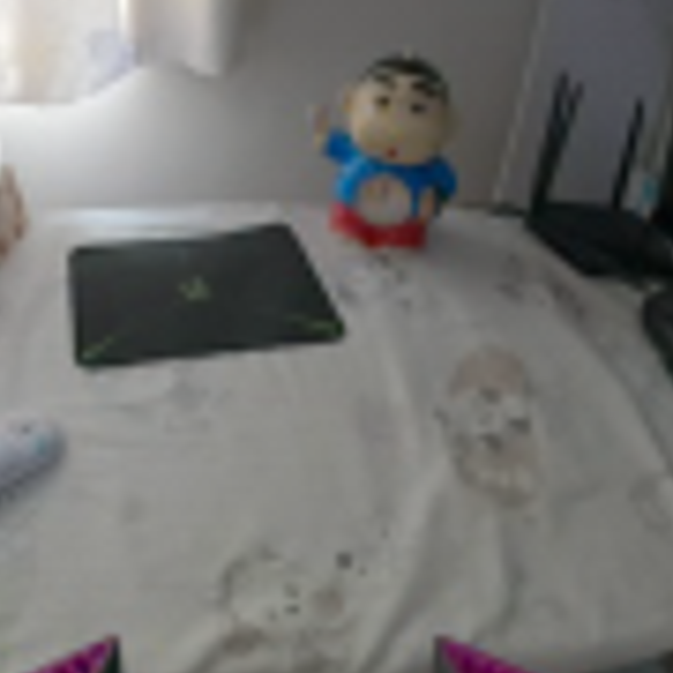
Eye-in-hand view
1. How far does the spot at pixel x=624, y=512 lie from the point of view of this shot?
499 mm.
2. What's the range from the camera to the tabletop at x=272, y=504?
450 mm.
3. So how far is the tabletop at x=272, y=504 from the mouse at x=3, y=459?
195 mm.
